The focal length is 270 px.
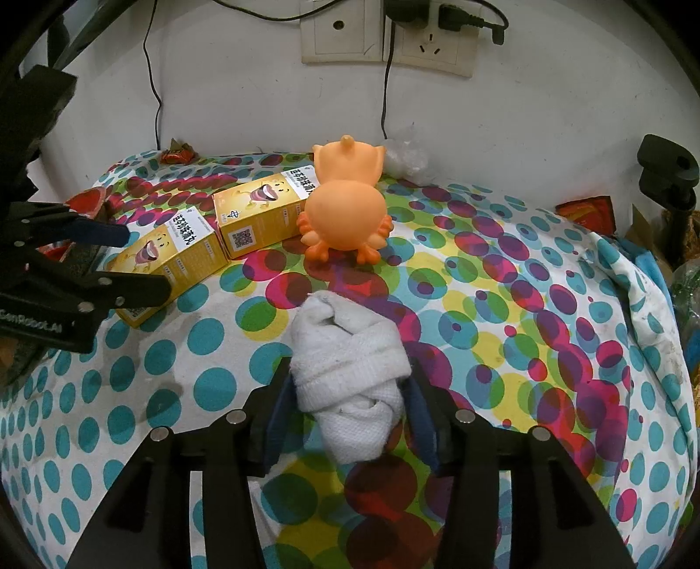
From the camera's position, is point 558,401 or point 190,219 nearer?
point 558,401

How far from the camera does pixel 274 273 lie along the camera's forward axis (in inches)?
6.59

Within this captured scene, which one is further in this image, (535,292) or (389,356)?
(535,292)

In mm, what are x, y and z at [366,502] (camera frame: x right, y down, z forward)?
(7, 85, 87)

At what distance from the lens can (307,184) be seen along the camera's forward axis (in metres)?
0.181

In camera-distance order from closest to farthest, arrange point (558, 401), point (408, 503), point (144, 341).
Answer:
point (408, 503), point (558, 401), point (144, 341)

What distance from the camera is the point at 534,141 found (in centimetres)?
18.8

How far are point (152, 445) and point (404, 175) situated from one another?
0.263m

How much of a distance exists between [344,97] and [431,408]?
282mm

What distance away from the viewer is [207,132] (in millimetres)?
289

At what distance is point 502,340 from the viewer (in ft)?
0.440

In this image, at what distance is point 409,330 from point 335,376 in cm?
6.1

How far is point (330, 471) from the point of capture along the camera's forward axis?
9.6 centimetres

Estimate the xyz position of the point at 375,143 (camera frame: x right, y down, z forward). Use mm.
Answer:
(28, -165, 256)

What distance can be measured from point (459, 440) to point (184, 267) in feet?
0.558

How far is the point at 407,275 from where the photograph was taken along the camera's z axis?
16.5 centimetres

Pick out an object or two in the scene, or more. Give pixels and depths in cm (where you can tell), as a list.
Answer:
- black clamp (665, 174)
- rolled white sock (345, 363): 9.6 cm

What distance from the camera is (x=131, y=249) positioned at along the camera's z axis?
0.473 feet
